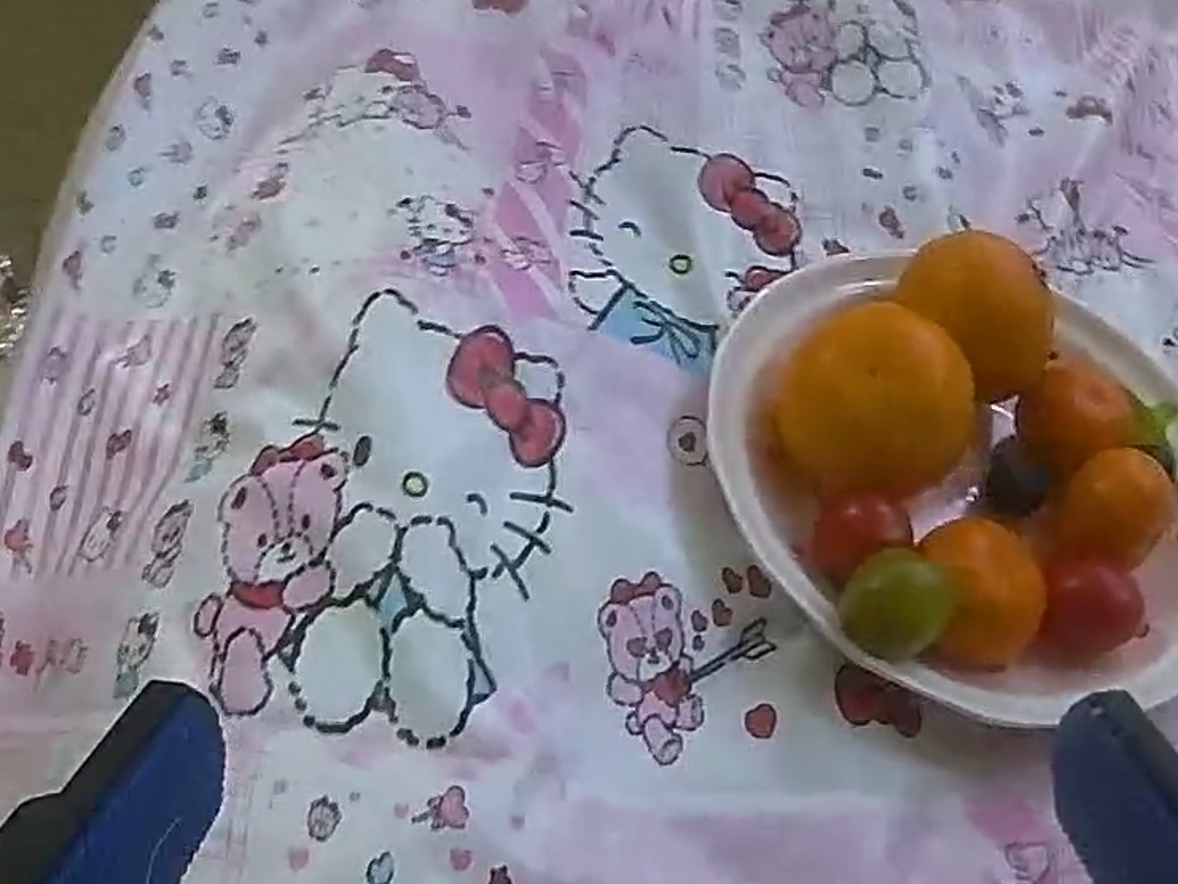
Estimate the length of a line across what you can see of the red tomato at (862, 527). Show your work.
True size ≈ 3.1 cm
Edges: (809, 557), (902, 506)
Apparent size = √((902 - 809)² + (557 - 506)²) = 106 px
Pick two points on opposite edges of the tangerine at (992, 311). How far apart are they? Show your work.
True size ≈ 5.9 cm
Edges: (930, 240), (1042, 369)
Apparent size = √((1042 - 930)² + (369 - 240)²) = 171 px
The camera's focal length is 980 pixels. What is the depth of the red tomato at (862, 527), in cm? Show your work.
Depth = focal length × true size / apparent size = 980 × 3.1 / 106 = 28.7 cm
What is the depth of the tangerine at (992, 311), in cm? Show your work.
Depth = focal length × true size / apparent size = 980 × 5.9 / 171 = 33.8 cm
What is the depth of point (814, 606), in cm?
26.1
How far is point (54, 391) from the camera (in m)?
0.300
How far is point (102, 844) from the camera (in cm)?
7.5
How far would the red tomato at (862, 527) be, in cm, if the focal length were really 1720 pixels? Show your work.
Depth = focal length × true size / apparent size = 1720 × 3.1 / 106 = 50.3 cm
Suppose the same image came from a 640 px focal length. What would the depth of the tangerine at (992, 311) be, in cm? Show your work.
Depth = focal length × true size / apparent size = 640 × 5.9 / 171 = 22.1 cm
